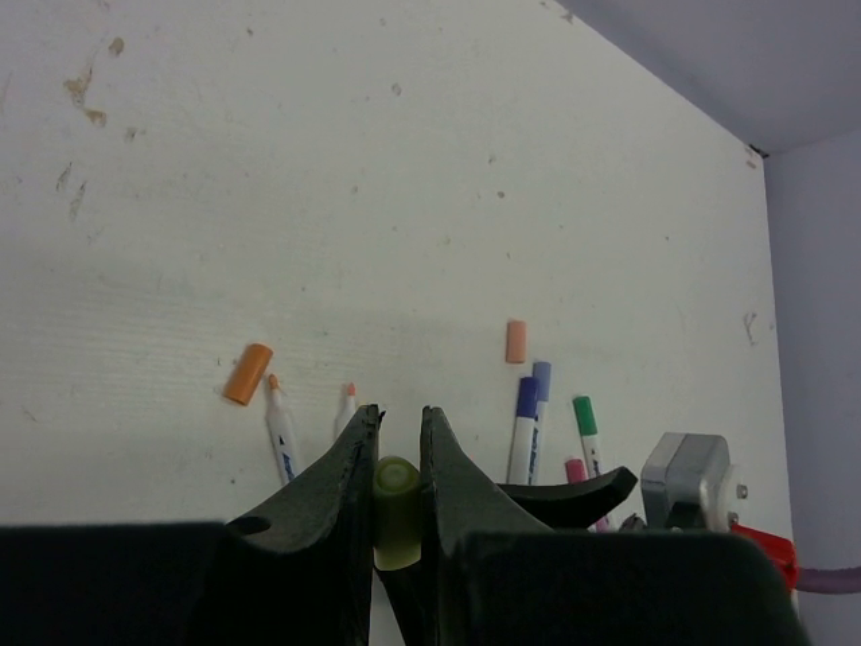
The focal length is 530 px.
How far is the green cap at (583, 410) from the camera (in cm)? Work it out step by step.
Real size ≈ 3.3 cm
Endpoints: (580, 396), (589, 435)
Apparent size = sqrt((589 - 580)^2 + (435 - 396)^2) = 40 px
Distance = focal length * real size / apparent size = 530 * 3.3 / 40 = 43.7 cm
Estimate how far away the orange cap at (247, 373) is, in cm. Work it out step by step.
Real size ≈ 3.0 cm
Endpoints: (234, 400), (262, 344)
Apparent size = sqrt((262 - 234)^2 + (400 - 344)^2) = 63 px
Distance = focal length * real size / apparent size = 530 * 3.0 / 63 = 25.2 cm
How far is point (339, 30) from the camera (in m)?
0.33
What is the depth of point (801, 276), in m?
0.74
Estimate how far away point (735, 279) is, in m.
0.65
